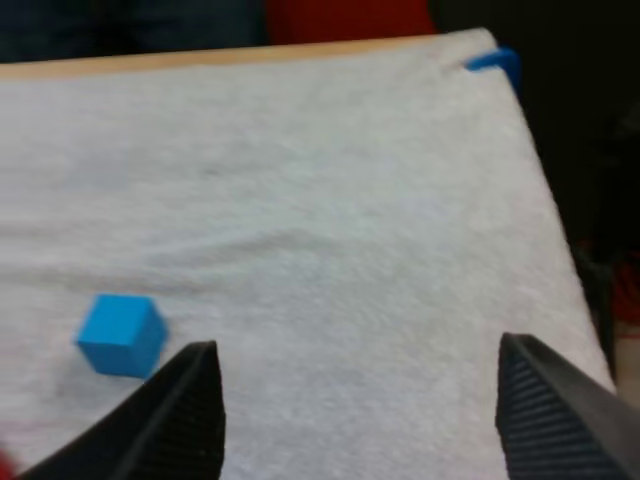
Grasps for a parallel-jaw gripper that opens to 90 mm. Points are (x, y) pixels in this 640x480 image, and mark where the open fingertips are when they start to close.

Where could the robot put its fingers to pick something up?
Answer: [[67, 341], [187, 359]]

